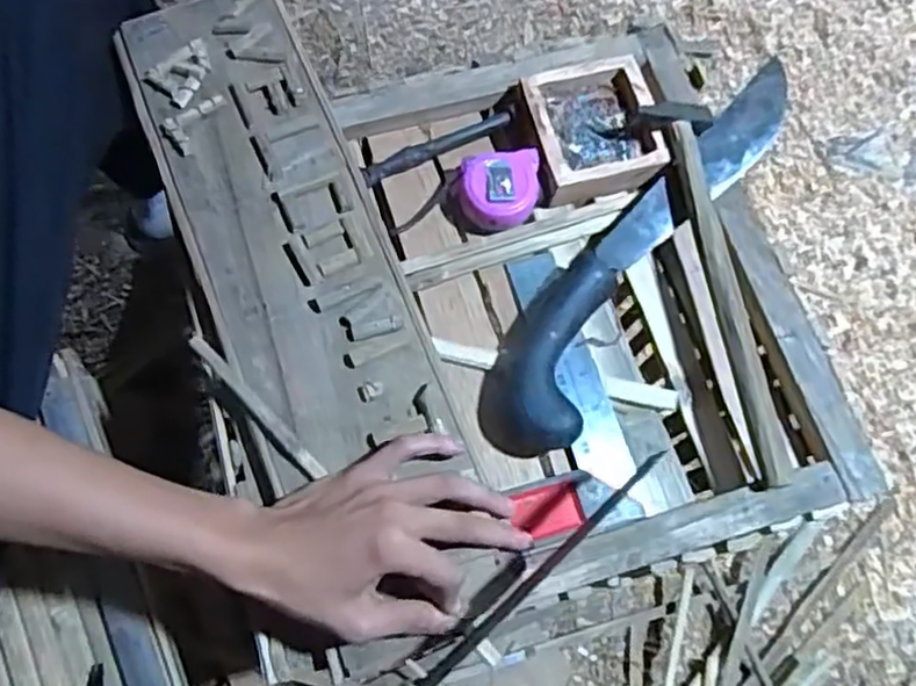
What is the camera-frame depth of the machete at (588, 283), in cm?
56.7
